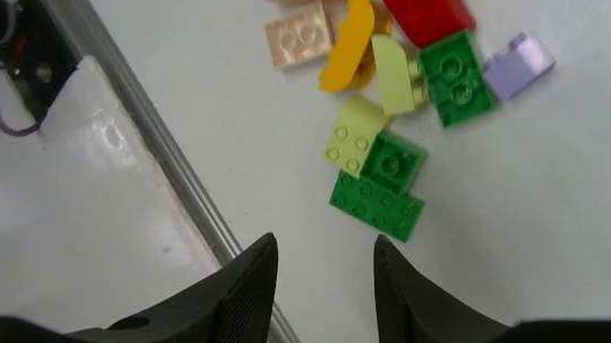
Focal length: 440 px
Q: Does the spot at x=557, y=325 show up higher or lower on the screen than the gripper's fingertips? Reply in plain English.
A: In the picture, the spot at x=557, y=325 appears lower than the gripper's fingertips.
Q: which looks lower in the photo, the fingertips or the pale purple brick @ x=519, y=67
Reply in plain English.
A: In the photo, the fingertips appear lower than the pale purple brick @ x=519, y=67.
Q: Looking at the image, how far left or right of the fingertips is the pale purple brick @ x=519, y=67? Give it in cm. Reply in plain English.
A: The side offset from the fingertips to the pale purple brick @ x=519, y=67 works out to 9.8 centimetres right.
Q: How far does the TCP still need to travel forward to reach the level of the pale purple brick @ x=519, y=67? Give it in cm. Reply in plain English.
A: The approach-axis offset between the TCP and the pale purple brick @ x=519, y=67 is 11.7 centimetres.
